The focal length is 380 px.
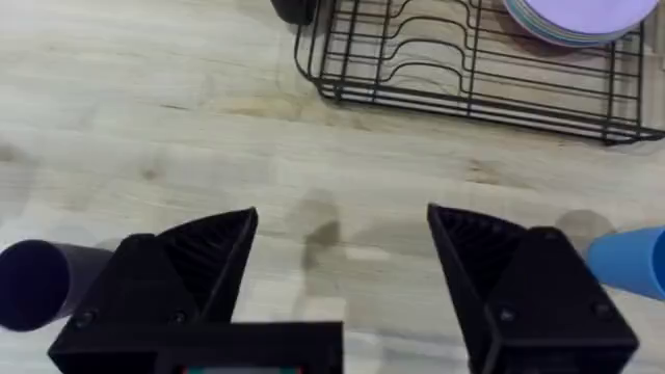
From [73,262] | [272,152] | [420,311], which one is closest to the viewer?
[73,262]

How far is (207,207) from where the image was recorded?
0.44m

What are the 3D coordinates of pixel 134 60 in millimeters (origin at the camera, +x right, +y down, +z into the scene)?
(-249, -149, 467)

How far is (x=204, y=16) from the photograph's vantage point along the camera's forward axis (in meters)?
0.48

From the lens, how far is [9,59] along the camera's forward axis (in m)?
0.47

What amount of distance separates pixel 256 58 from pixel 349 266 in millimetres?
274

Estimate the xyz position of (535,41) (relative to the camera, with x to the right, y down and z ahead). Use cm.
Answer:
(24.3, -17.3, 46.5)

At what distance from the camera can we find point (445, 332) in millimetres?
411

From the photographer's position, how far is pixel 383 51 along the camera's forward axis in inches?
18.33

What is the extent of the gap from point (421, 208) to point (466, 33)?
0.23 m

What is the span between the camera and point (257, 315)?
41.5 centimetres

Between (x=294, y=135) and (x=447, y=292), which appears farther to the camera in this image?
(x=294, y=135)

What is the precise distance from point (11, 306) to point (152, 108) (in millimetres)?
242

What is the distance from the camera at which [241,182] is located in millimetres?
440

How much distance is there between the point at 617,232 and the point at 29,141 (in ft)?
2.26

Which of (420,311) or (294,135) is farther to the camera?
(294,135)

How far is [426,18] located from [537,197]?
255 mm

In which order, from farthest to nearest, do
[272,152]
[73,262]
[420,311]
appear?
[272,152]
[420,311]
[73,262]

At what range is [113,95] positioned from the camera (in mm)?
460

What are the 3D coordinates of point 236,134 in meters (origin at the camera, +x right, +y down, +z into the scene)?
(-0.119, -0.056, 0.450)

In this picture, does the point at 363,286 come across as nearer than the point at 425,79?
Yes

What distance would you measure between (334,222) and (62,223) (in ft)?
1.02

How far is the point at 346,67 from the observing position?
18.14 inches
